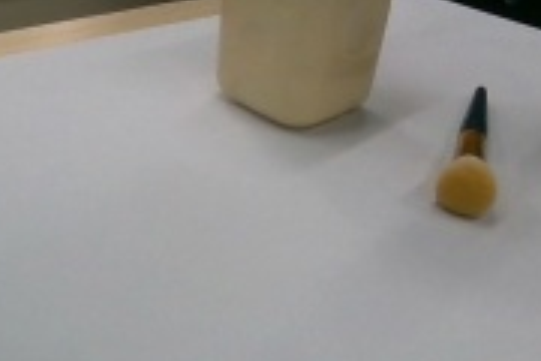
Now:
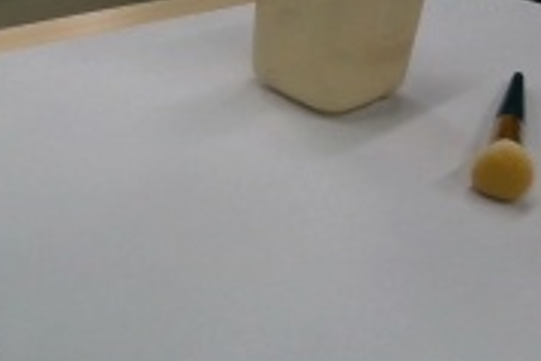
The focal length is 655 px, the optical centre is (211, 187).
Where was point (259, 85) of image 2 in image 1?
[226, 99]
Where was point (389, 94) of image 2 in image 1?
[354, 109]
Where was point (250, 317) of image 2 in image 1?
[214, 340]
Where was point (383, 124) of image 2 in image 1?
[348, 139]
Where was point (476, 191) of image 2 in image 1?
[440, 206]
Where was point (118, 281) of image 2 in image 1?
[77, 304]
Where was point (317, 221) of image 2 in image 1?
[282, 239]
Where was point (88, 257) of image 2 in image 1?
[46, 279]
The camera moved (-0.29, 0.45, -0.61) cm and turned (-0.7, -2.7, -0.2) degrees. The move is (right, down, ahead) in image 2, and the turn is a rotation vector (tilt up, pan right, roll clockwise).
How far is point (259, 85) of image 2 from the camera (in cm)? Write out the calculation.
Same point in image 1: (226, 99)
Lens distortion: small
With the camera's turn undone = (226, 99) rotated by (0.7, 2.7, 0.2) degrees = (257, 91)
Shift in y = 91 - 85 = 6 px, too small to triangulate
Depth by eye ≈ 43.0 cm
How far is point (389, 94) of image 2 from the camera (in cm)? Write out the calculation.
Same point in image 1: (354, 109)
Lens distortion: small
With the camera's turn undone = (354, 109) rotated by (0.7, 2.7, 0.2) degrees = (387, 100)
Shift in y = 100 - 94 = 6 px, too small to triangulate
Depth by eye ≈ 42.1 cm
